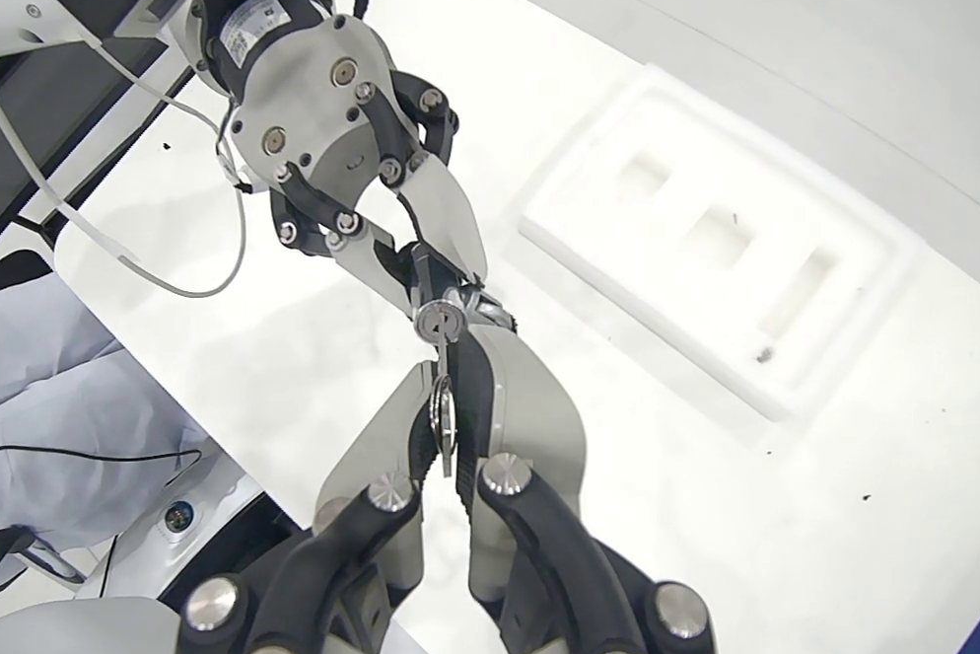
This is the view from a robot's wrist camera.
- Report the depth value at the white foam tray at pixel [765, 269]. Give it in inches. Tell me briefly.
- The white foam tray at pixel [765, 269] lies at roughly 16.6 in from the camera.
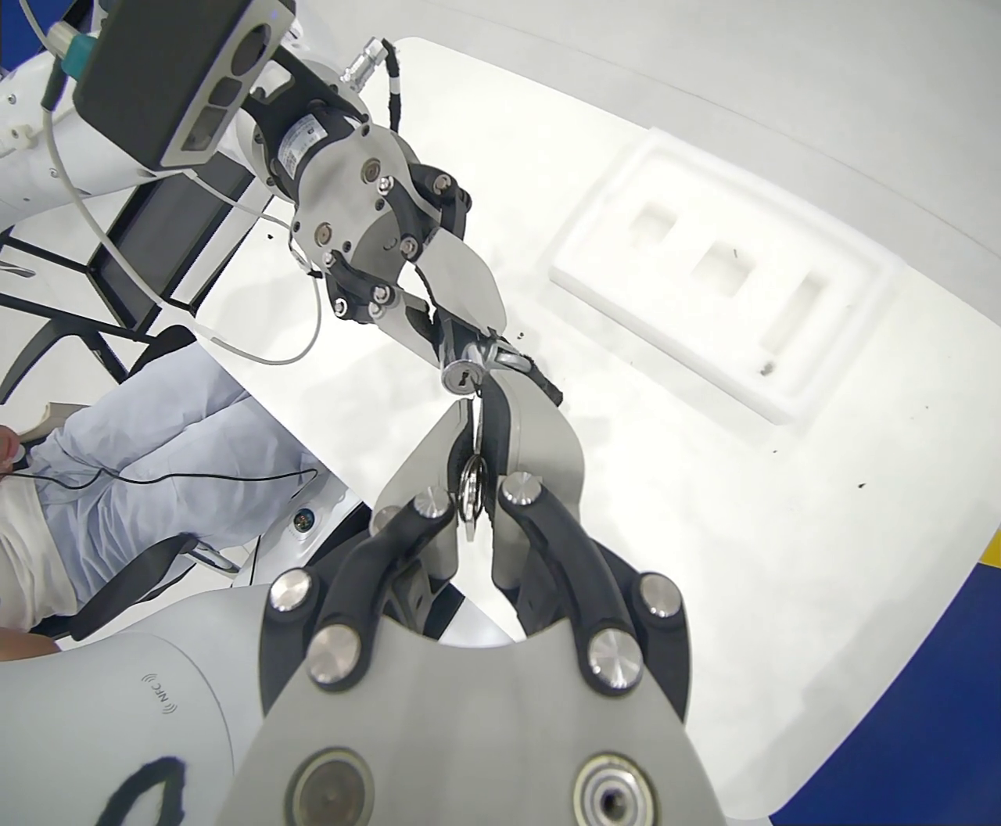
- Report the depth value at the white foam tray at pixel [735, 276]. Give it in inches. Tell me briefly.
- The white foam tray at pixel [735, 276] lies at roughly 15.5 in from the camera.
